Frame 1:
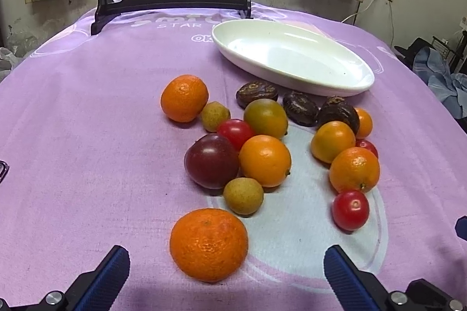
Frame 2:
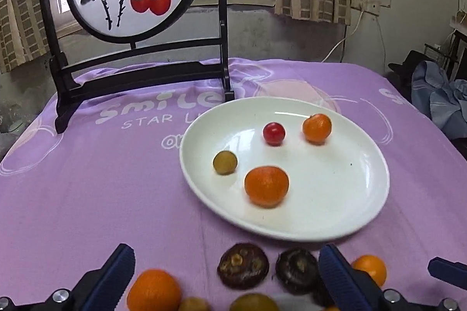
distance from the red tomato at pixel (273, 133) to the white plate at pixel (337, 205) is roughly 12.3 centimeters
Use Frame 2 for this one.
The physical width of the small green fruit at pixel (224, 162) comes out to 2.8 centimeters.
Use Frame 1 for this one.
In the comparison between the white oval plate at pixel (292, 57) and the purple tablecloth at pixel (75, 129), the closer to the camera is the purple tablecloth.
